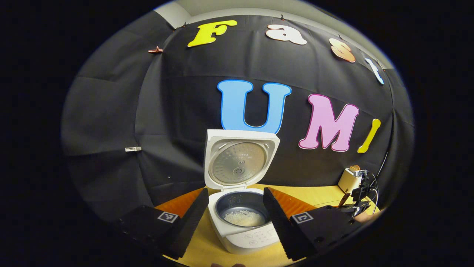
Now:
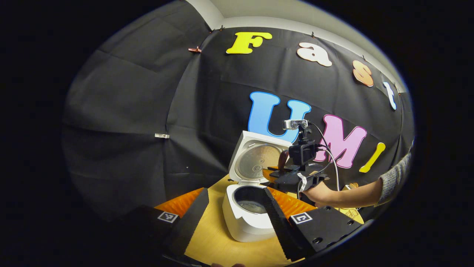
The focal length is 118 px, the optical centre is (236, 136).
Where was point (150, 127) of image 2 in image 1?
[119, 141]
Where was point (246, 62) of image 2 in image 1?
[209, 52]
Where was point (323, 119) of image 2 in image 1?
[308, 100]
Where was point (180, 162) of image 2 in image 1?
[160, 174]
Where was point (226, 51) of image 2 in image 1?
[188, 45]
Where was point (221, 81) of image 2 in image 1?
[184, 77]
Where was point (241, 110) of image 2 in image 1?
[211, 104]
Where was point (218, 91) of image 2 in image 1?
[182, 88]
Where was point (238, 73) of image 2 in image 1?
[201, 65]
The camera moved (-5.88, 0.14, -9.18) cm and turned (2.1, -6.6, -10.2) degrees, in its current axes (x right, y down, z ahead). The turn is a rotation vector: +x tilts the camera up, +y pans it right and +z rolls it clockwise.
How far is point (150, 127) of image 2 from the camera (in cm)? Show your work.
Same point in image 1: (119, 141)
Lens distortion: too large to triangulate
Estimated depth ≈ 54.2 cm
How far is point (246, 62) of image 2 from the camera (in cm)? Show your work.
Same point in image 1: (209, 52)
Lens distortion: too large to triangulate
Estimated depth ≈ 59.0 cm
